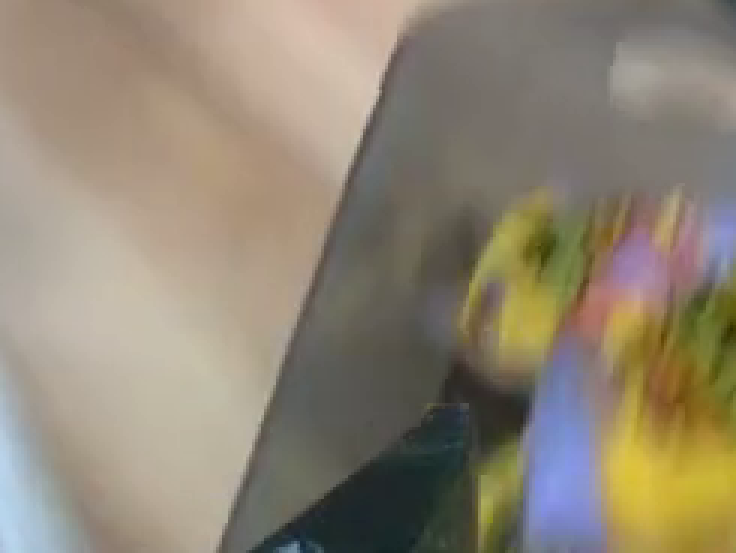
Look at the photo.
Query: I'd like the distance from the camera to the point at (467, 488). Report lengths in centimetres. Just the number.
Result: 8.7
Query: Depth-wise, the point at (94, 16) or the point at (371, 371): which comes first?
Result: point at (371, 371)
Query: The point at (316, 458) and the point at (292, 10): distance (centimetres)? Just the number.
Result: 15.0
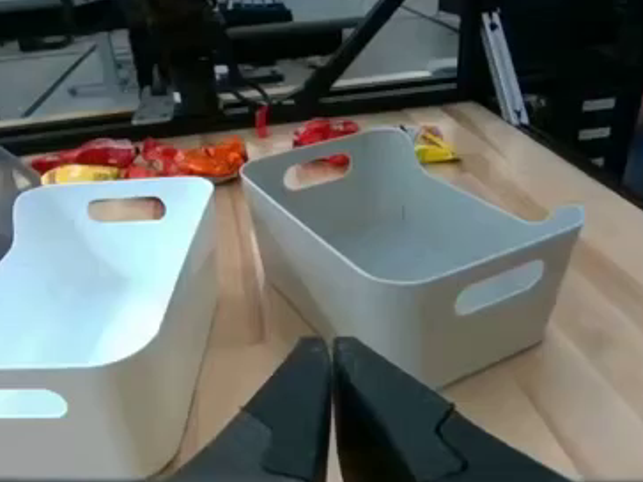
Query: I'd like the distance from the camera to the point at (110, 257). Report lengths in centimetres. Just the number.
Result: 41.2
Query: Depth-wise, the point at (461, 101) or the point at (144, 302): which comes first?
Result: point at (144, 302)
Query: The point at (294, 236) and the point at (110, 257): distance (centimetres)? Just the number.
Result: 16.4
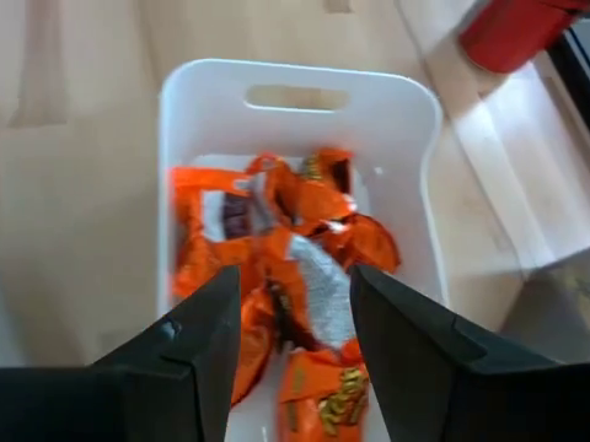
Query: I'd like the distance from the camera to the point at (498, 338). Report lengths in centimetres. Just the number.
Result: 7.1
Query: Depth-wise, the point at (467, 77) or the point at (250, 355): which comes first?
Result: point at (250, 355)
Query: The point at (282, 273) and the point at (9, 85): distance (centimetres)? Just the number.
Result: 20.2
